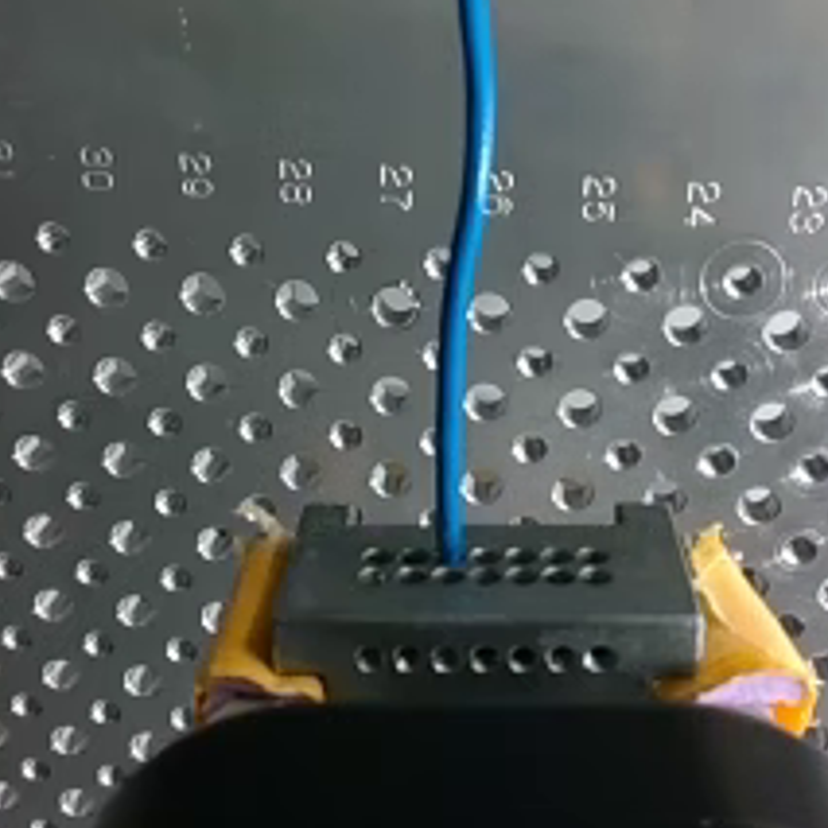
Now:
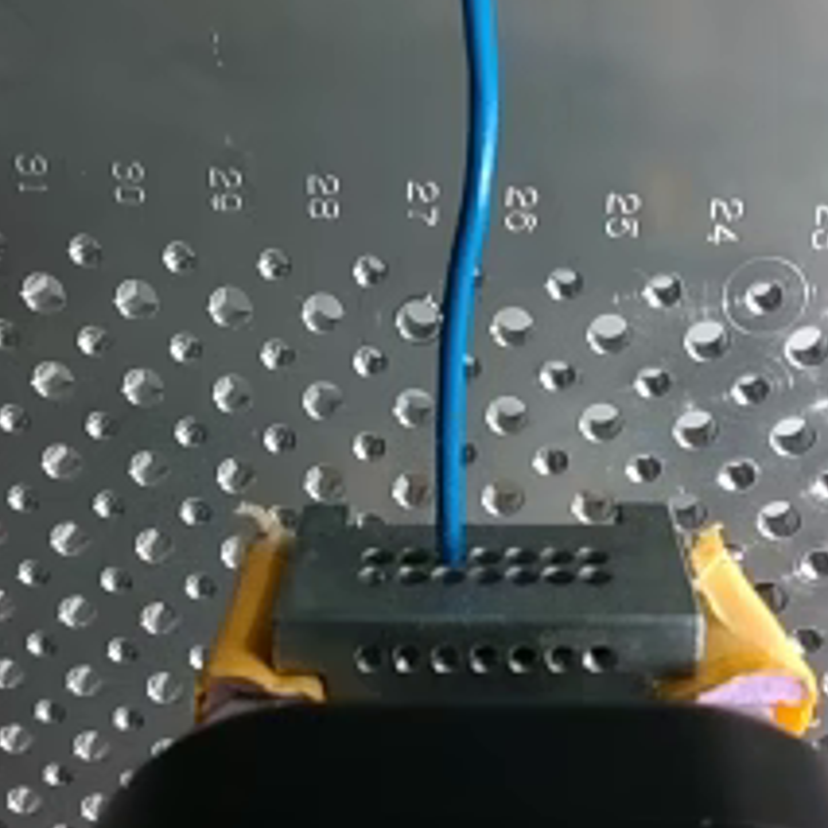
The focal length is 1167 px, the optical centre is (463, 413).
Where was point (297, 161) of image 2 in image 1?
[268, 145]
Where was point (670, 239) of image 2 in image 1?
[647, 222]
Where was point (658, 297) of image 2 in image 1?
[636, 281]
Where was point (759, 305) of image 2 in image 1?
[738, 289]
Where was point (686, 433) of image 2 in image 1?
[665, 419]
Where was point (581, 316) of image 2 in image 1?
[558, 301]
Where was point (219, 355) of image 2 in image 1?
[192, 344]
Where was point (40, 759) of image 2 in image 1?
[17, 754]
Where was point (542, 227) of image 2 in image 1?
[518, 211]
